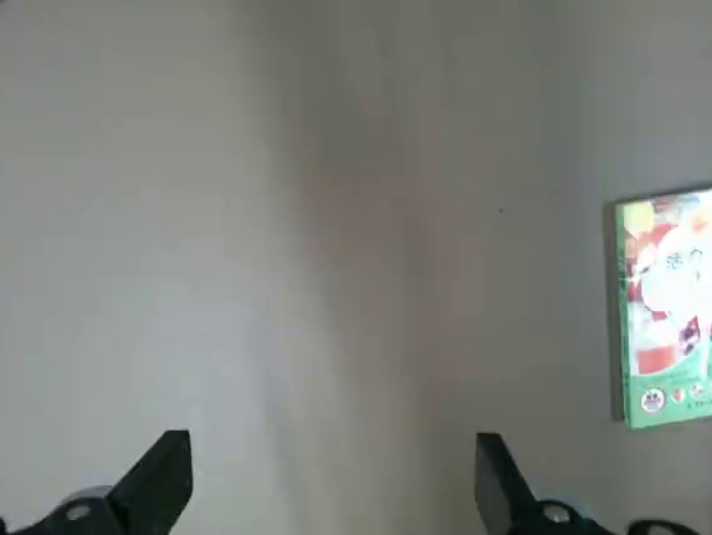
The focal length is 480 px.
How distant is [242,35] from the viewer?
1.333ft

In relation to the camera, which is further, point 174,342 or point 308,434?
point 308,434

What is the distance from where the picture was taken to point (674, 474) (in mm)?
533

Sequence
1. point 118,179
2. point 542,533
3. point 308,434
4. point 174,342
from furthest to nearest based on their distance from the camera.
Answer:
1. point 308,434
2. point 174,342
3. point 118,179
4. point 542,533

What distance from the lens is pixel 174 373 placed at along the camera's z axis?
0.44 meters

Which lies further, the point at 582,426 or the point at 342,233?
the point at 582,426

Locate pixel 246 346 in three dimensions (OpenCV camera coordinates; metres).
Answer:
(-0.102, 0.074, 0.449)

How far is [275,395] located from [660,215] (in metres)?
0.41

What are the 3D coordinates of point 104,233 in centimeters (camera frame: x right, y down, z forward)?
(-21.7, -2.9, 41.8)

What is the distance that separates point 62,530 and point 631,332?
20.45 inches

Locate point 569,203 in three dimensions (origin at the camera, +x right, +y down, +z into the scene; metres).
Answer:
(0.207, -0.062, 0.465)

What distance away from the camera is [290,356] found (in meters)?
0.46

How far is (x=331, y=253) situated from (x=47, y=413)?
297 millimetres

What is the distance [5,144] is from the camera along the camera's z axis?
0.40m

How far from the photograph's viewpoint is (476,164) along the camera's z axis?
0.45 m

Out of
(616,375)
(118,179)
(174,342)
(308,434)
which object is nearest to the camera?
(118,179)

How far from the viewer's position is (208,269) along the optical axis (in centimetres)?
43.3

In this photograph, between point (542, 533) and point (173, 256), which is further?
point (173, 256)

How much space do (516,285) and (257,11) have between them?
0.34 metres

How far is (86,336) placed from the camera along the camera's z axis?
1.409 ft

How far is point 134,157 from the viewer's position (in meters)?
0.41

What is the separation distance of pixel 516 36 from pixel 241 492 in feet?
1.65

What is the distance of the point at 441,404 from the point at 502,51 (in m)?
0.34
